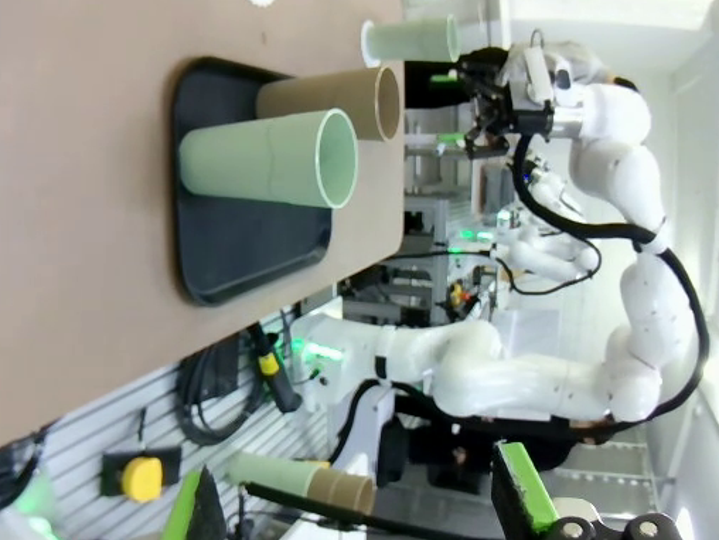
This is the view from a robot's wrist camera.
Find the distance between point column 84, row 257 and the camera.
38 cm
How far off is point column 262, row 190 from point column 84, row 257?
17 cm
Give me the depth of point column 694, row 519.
282 cm
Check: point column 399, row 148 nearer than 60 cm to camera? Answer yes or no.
No
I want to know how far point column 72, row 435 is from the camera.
53 cm
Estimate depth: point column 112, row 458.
59 cm
